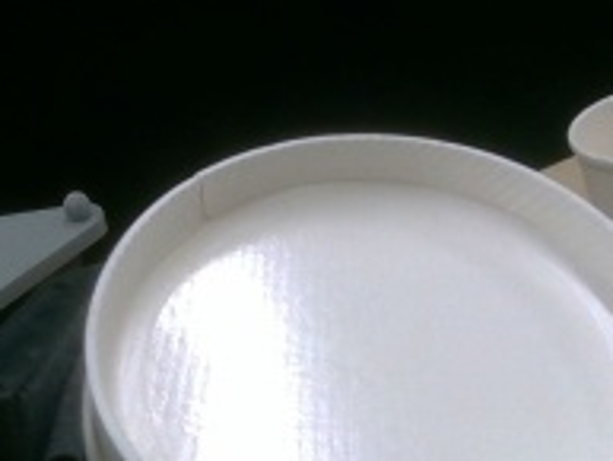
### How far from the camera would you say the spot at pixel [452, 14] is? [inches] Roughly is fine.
28 in

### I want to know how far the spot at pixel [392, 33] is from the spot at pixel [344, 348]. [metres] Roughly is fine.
0.67 m

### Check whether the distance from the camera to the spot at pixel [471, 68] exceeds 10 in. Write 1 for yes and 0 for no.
1

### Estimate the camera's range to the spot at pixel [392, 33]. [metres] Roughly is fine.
0.70 m

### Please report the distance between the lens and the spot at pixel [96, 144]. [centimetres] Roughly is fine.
65 cm

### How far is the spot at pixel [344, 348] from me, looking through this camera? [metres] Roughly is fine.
0.07 m

